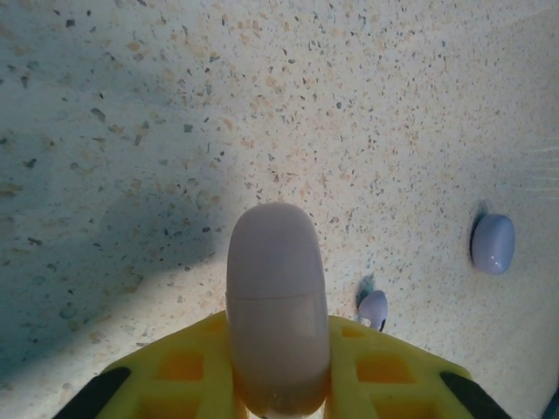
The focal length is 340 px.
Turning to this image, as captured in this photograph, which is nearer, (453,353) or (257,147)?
(257,147)

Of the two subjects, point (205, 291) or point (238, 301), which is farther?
point (205, 291)

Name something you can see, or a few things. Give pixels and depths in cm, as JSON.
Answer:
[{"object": "pale pink case", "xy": [275, 279], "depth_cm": 6.2}]

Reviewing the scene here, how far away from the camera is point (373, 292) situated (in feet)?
0.566

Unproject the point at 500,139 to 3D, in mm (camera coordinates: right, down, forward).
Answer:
(191, -60, 291)

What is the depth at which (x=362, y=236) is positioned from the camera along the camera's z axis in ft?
0.564

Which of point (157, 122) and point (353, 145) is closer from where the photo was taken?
point (157, 122)

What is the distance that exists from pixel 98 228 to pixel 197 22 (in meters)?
0.069

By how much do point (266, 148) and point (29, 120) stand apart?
0.073 m

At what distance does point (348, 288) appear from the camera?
0.551 ft

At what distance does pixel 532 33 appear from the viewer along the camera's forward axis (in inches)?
12.67

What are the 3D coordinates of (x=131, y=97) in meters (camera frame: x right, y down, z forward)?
(-0.042, -0.031, 0.095)

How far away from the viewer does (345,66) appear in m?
0.152

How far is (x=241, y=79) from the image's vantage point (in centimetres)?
11.8

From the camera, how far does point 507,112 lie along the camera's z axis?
0.976 feet

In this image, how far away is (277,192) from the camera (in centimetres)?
13.3

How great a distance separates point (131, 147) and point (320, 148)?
79mm

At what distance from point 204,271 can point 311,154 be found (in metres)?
0.065
